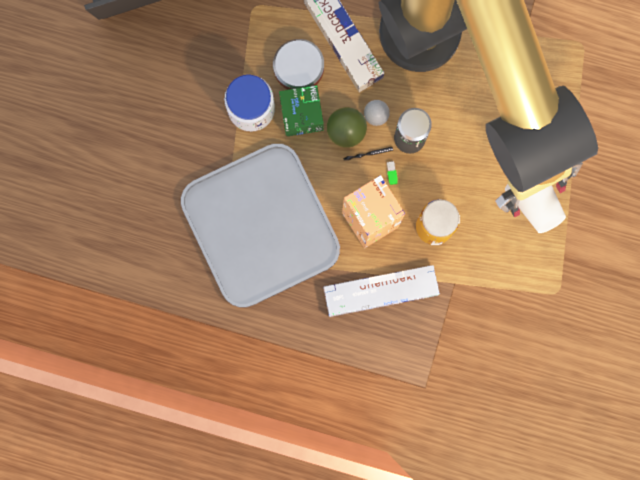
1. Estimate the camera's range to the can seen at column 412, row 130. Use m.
2.21 metres.
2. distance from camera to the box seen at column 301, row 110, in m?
2.28 metres.
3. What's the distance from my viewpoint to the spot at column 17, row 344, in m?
3.03 metres.
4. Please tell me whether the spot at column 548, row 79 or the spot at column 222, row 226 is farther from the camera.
The spot at column 222, row 226.
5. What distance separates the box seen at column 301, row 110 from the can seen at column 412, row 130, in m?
0.19 metres.
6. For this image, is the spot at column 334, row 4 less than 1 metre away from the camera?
No.
